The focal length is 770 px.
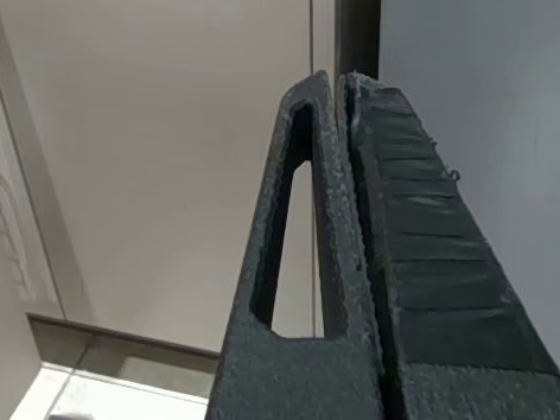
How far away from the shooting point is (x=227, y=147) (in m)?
0.687

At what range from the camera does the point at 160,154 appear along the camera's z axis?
717mm

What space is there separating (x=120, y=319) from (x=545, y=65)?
1.990 feet

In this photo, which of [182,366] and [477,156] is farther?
[182,366]

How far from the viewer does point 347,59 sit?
2.014 feet

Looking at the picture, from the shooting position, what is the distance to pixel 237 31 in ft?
1.988

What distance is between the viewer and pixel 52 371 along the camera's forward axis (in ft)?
3.284

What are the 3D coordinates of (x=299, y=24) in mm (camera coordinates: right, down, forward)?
(14, -148, 588)

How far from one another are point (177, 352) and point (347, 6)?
1.859ft

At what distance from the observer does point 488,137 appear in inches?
20.04

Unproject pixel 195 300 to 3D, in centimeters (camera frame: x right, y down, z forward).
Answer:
(-9.5, 9.7, 84.1)

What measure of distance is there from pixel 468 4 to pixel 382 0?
5.4 centimetres

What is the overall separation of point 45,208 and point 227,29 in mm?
330

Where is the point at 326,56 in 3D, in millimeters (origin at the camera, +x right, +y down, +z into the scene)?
(36, -124, 601)

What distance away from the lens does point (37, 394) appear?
3.217 ft

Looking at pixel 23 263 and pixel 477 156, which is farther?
pixel 23 263

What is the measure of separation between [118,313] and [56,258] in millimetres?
98

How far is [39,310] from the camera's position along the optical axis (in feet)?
3.129

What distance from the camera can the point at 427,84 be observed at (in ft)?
1.636

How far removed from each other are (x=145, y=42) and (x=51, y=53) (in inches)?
3.91
